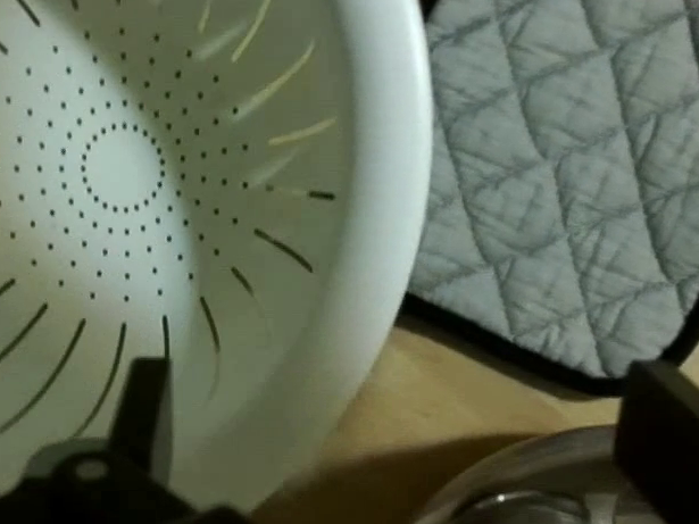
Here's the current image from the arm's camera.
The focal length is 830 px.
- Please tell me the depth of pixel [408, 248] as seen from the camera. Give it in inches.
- Roughly 8.4 inches.
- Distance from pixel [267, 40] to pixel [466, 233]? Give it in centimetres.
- Roughly 11.3 centimetres.
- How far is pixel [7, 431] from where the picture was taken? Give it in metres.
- Roughly 0.303 metres.
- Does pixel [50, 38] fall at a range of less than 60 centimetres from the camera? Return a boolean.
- True
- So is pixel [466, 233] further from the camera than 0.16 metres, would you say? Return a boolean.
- True
